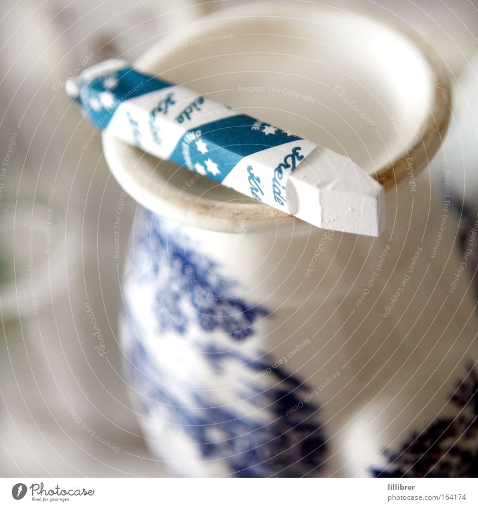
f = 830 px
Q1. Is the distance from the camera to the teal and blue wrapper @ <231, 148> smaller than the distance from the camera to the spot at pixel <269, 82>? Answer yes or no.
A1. yes

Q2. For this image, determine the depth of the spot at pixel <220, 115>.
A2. about 17.0 centimeters

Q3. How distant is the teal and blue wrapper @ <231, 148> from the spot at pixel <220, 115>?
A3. about 1.1 centimeters

